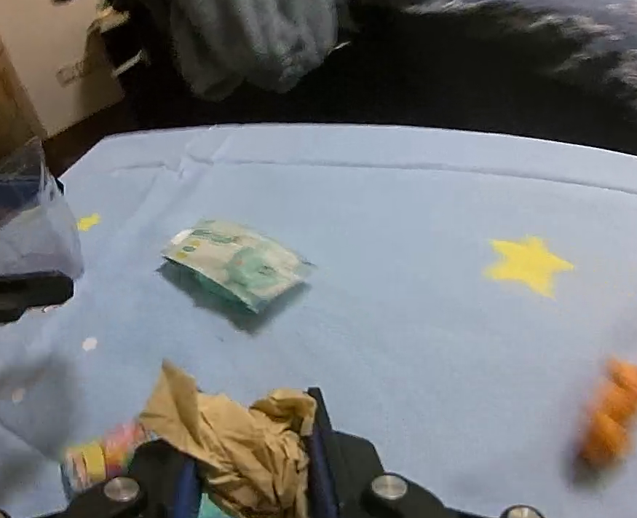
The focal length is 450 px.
From where the camera is, is pixel x=88, y=385 the more distant one compared to the orange scrap at x=616, y=411? (yes/no) Answer: yes
From where the camera is, is the container at x=1, y=229 the more distant one compared to the green packet at x=238, y=265? (yes/no) Answer: no
From where the camera is, is the cover at x=402, y=199 the more distant one compared to the crumpled brown paper wad at x=249, y=454? (yes/no) Answer: yes
From where the camera is, is pixel x=96, y=20 the more distant one compared to pixel x=509, y=460? (yes/no) Answer: yes
From where the camera is, is pixel x=595, y=118 the more distant one compared to pixel x=198, y=491? (yes/no) Answer: yes
From where the camera is, is pixel x=592, y=503 the more distant one compared to pixel x=543, y=306? (yes/no) Answer: no
